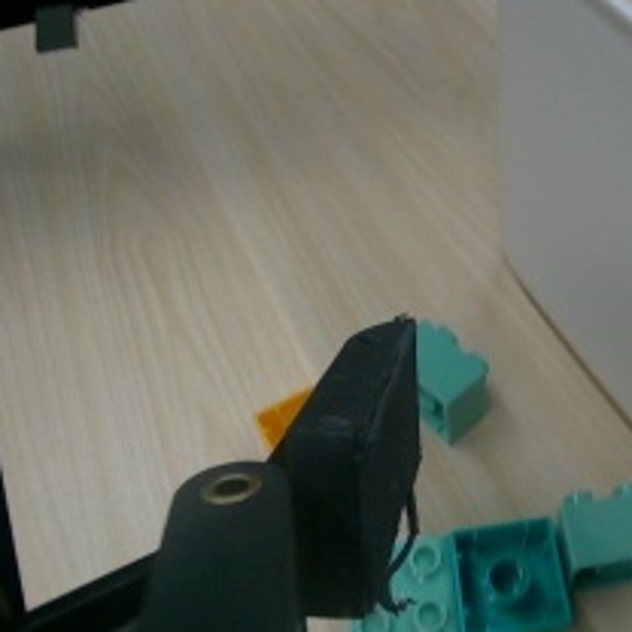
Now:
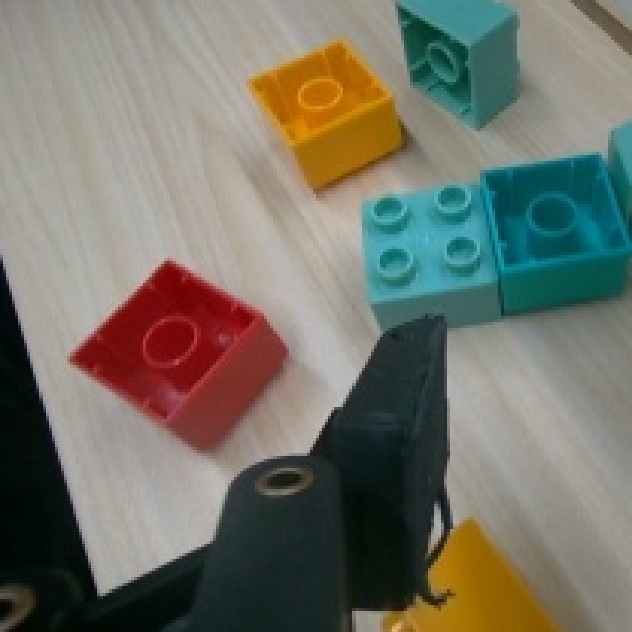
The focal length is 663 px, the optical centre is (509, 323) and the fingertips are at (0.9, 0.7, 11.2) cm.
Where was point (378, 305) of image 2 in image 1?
out of view
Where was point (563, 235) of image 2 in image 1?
[514, 599]
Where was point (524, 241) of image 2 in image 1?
[483, 594]
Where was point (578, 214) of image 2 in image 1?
[529, 576]
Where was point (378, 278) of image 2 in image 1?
out of view
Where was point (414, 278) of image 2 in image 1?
out of view
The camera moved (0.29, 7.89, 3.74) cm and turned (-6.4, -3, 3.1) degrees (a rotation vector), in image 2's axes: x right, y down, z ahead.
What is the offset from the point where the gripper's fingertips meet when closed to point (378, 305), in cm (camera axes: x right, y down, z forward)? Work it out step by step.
In image 1: out of view, so can't triangulate
Depth ≈ 15.7 cm
Right of the camera = (x - centre x) · depth / focal length = (378 - 509) · 15.7 / 663 = -3.1 cm
Down from the camera = (y - centre y) · depth / focal length = (305 - 323) · 15.7 / 663 = -0.4 cm
From the fingertips = (right, down, depth) - fingertips = (-3.1, -0.4, 15.7) - (0.9, 0.7, 11.2) = (-4.0, -1.1, 4.5) cm
Between the fingers? no
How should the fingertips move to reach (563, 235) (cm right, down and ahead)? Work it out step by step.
In image 1: (514, 599)
Lens distortion: small
Without the rotation = (514, 599) rotated by (6.4, 3, -3.1) degrees = (560, 515)
Shift in y = 515 - 235 = 280 px
Pixels from centre = 515 - 323 = 192 px
Depth = (focal length · move down - pixels from centre · move ahead) / shift = (663 · 7.89 - 192 · 3.74) / 280 = (5231.07 - 718.08) / 280 = 4512.99 / 280 = 16.1 cm
Right of the camera = (x - centre x) · depth / focal length = (563 - 509) · 16.1 / 663 = 1.3 cm
Down from the camera = (y - centre y) · depth / focal length = (235 - 323) · 16.1 / 663 = -2.1 cm
From the fingertips = (right, down, depth) - fingertips = (1.3, -2.1, 16.1) - (0.9, 0.7, 11.2) = (0.4, -2.8, 4.9) cm
Between the fingers? no
